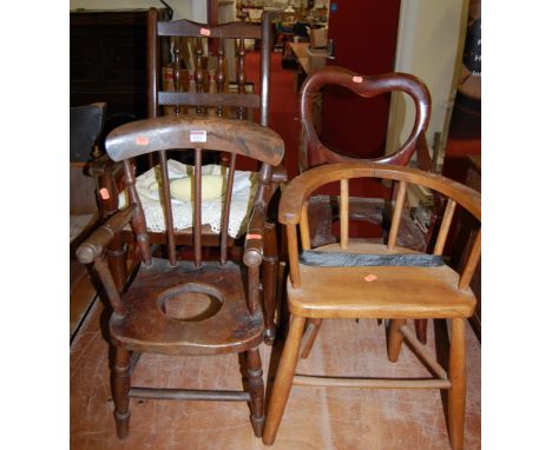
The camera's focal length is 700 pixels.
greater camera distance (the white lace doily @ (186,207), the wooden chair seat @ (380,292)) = white lace doily
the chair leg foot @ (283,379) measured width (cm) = 3.1
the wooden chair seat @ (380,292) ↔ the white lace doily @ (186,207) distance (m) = 0.516
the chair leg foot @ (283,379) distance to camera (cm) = 133.0
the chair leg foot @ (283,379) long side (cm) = 25.0
